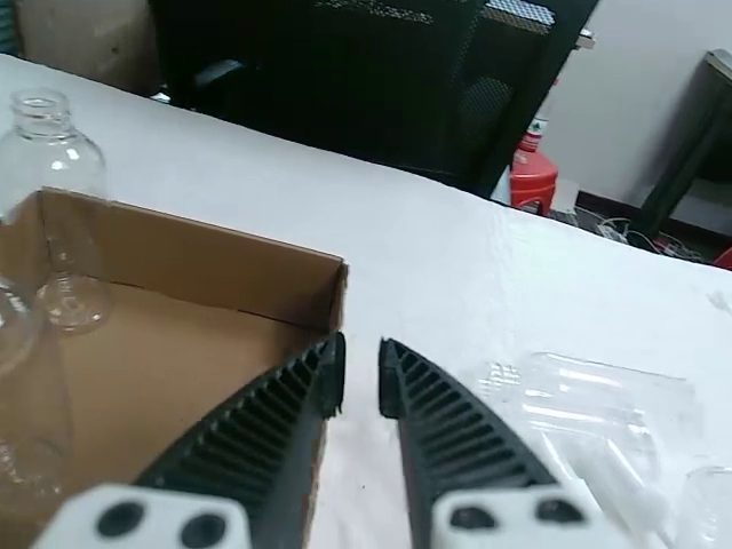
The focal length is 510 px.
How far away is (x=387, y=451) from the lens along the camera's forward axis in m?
0.241

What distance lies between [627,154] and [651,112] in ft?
0.617

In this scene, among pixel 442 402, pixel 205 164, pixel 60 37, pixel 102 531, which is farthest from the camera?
pixel 60 37

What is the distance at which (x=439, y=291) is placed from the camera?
344 millimetres

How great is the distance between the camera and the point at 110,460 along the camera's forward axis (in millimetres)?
205

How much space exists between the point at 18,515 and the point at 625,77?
216.0cm

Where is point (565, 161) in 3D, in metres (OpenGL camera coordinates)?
(0.780, 0.471, -2.150)

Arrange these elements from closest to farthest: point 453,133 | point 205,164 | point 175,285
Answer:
point 175,285 < point 205,164 < point 453,133

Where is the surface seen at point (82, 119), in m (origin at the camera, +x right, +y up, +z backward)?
(-0.227, 0.119, -0.398)

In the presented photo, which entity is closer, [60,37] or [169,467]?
[169,467]

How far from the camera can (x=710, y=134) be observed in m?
1.955

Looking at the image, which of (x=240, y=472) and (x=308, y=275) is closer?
(x=240, y=472)

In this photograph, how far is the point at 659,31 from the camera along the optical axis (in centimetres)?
178.9

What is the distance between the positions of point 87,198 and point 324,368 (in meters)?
0.146

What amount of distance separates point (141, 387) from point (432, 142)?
18.47 inches

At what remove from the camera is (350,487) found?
22.4 cm

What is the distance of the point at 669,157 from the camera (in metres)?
2.093

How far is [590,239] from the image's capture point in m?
0.453

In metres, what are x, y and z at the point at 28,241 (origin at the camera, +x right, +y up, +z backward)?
(-0.145, 0.014, -0.214)

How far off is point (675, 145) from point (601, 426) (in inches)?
84.36

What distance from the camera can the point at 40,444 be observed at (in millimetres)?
202

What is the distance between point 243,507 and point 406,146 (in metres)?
0.584
